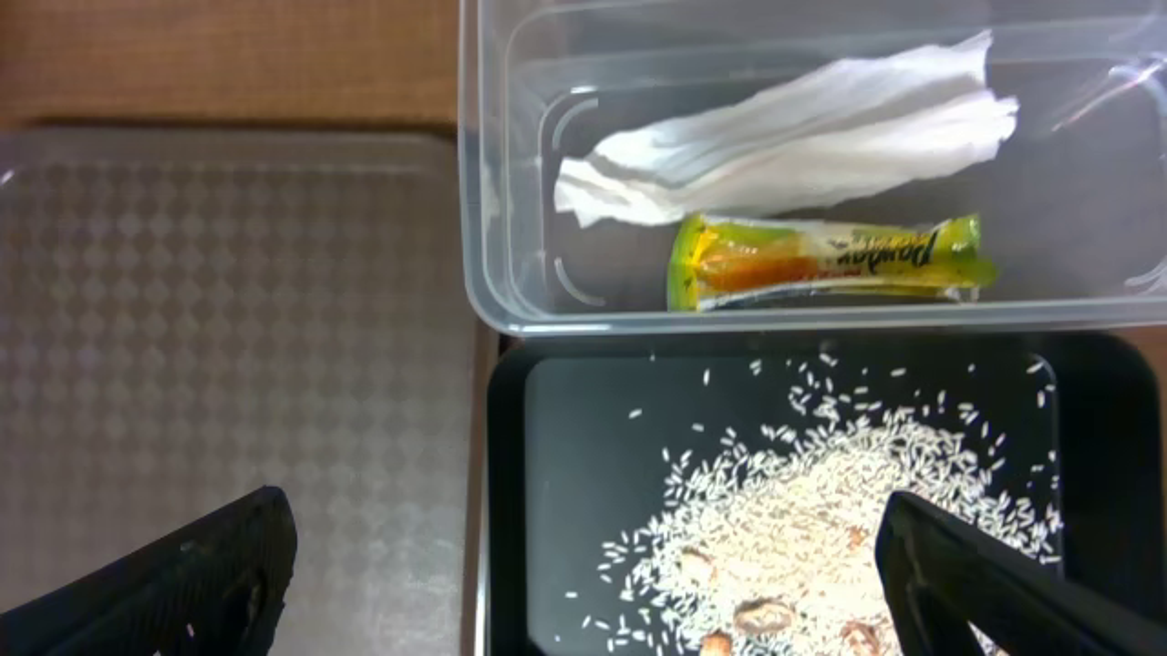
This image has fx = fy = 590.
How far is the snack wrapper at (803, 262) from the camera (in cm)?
26.3
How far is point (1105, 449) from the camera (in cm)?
25.2
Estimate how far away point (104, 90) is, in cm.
31.4
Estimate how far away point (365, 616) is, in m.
0.292
